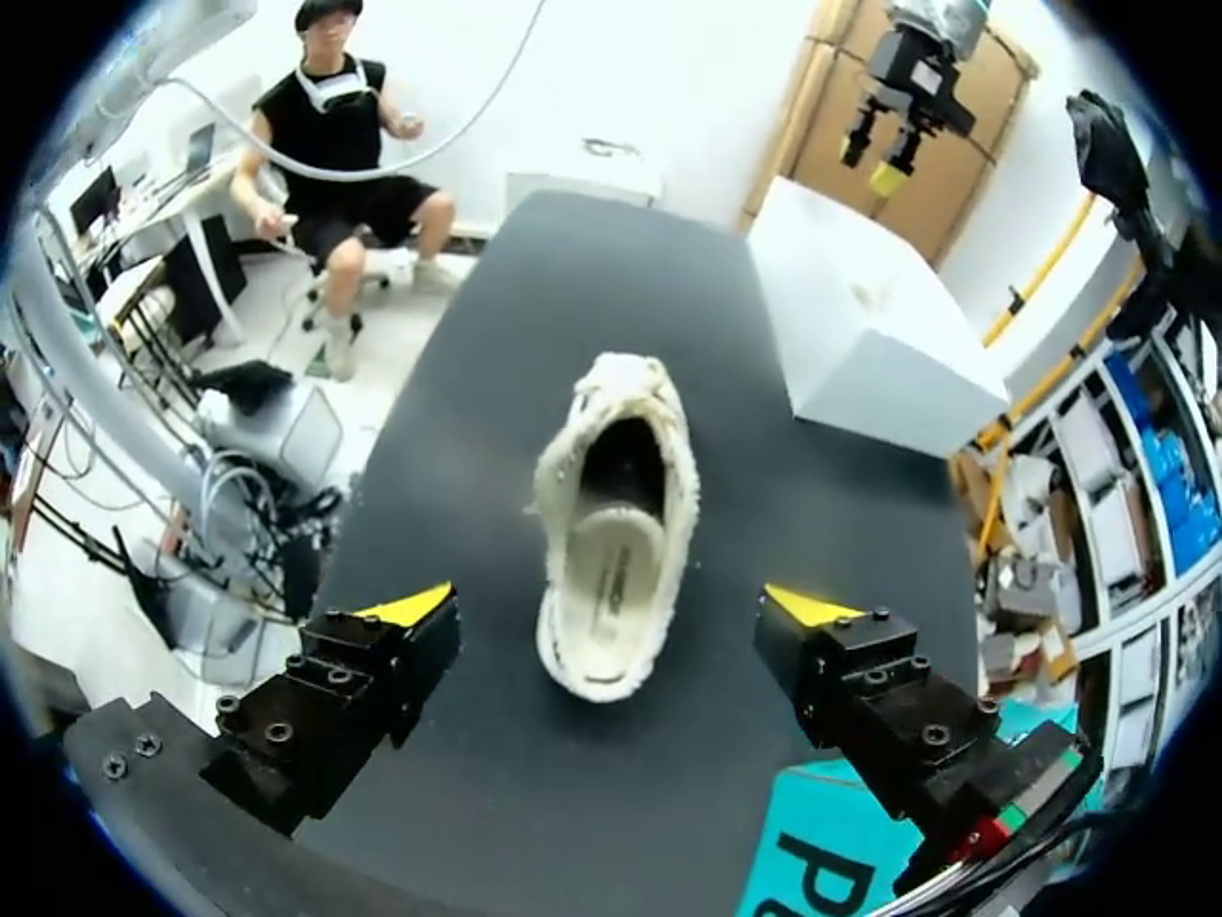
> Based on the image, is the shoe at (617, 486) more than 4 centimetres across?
yes
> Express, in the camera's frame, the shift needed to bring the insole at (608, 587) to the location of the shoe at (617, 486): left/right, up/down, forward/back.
right: 0.6 centimetres / up: 6.8 centimetres / back: 0.5 centimetres
